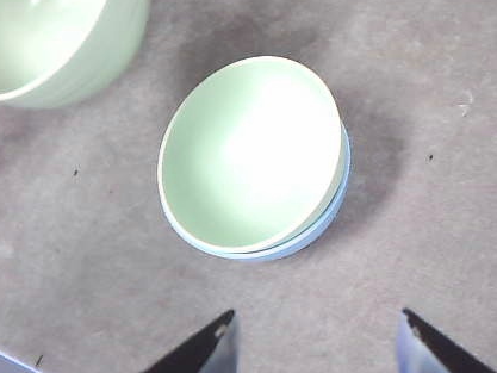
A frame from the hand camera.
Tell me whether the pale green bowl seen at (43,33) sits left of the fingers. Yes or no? Yes.
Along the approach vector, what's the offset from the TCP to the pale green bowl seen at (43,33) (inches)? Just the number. 13.1
